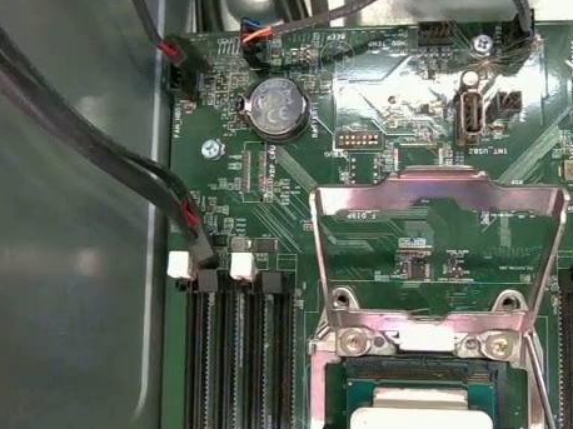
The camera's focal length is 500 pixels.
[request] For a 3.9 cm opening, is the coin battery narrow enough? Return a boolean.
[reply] true
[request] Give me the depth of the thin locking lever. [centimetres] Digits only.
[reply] 15.7
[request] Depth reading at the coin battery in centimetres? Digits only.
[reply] 17.0
